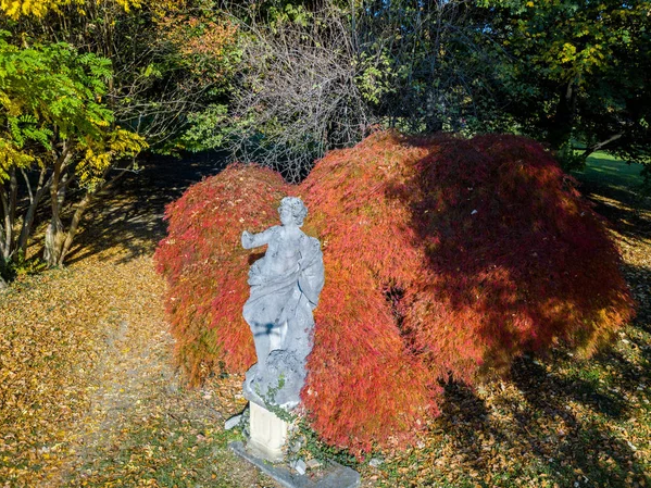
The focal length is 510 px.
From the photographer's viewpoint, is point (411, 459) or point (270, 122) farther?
point (270, 122)

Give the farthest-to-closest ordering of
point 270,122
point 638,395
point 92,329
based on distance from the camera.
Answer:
point 270,122
point 92,329
point 638,395

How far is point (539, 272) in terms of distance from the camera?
5909 millimetres

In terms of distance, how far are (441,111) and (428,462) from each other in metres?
6.96

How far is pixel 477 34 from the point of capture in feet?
34.9

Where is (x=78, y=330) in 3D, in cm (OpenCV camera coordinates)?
(-413, 146, 857)

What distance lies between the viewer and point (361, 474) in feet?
17.9

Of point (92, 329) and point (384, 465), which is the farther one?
point (92, 329)

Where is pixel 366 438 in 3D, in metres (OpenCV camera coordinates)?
(0.44, 2.08, 5.47)

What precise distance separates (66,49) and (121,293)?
4.59 metres

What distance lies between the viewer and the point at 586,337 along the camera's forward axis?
657 cm

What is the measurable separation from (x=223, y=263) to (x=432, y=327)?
9.52 feet

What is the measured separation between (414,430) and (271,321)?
7.67ft

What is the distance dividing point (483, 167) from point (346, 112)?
4294 mm

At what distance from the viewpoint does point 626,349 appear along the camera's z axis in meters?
7.85

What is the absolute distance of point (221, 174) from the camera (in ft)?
29.1

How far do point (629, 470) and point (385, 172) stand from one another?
14.1 ft

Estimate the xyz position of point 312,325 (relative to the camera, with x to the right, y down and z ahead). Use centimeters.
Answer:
(-13, 81, 509)

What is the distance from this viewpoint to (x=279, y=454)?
544 centimetres

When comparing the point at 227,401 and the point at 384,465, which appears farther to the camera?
the point at 227,401

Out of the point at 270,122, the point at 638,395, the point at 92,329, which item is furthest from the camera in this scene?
the point at 270,122

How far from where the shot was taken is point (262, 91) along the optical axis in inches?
424

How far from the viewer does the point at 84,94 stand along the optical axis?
7945mm
